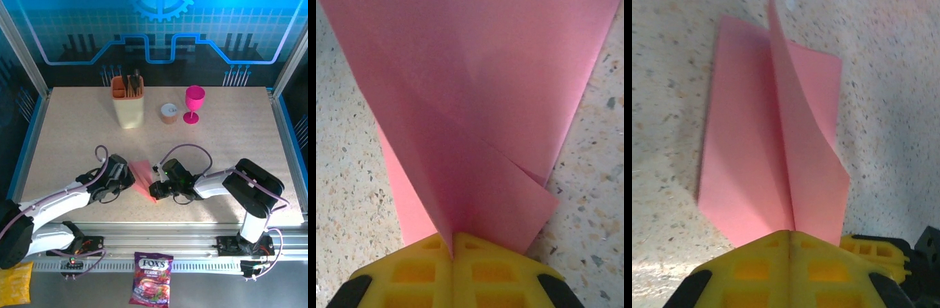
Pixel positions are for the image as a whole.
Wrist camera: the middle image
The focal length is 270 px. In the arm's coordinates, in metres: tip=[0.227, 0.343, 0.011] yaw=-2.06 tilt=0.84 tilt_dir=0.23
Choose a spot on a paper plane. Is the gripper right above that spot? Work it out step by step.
Paper plane: pixel (490, 82)
Where the gripper would land: (461, 243)
Gap right in the image ≈ 0.017 m
Gap up in the image ≈ 0.055 m
Image right, in the arm's axes = (cos(yaw), sin(yaw)) = (cos(-2.06), sin(-2.06)) = (-0.470, -0.883)
Image up, in the arm's axes = (-sin(yaw), cos(yaw)) = (0.883, -0.470)
Move = gap right * image right + gap up * image up = 0.017 * (-0.470, -0.883) + 0.055 * (0.883, -0.470) = (0.041, -0.041) m
New position = tip + move = (0.227, 0.343) + (0.041, -0.041) = (0.268, 0.302) m
Distance to move = sqrt(0.041^2 + (-0.041)^2) = 0.058 m
Lined up (within 0.02 m)? 0.058 >= 0.02, so no
